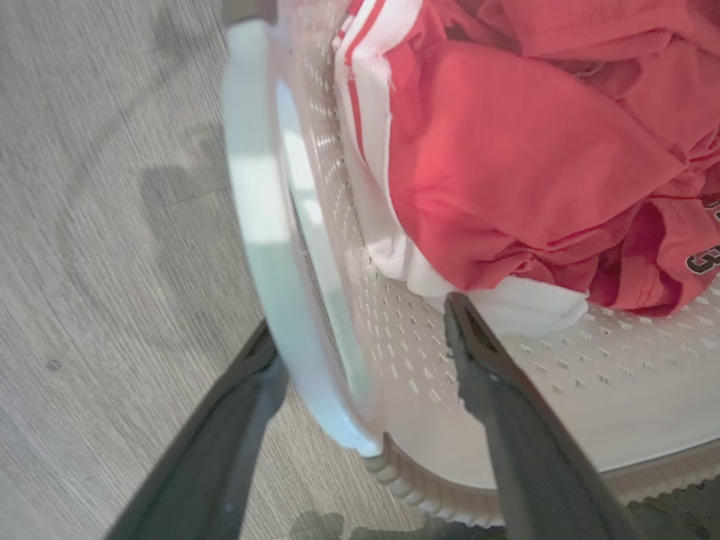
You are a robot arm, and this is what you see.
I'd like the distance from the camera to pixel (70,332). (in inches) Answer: 10.9 inches
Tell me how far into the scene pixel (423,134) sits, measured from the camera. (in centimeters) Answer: 15.2 centimeters
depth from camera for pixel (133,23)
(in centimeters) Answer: 20.8 centimeters
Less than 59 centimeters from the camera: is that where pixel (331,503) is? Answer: Yep
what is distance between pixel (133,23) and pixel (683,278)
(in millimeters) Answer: 331 millimeters
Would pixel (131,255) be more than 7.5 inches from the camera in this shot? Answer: Yep
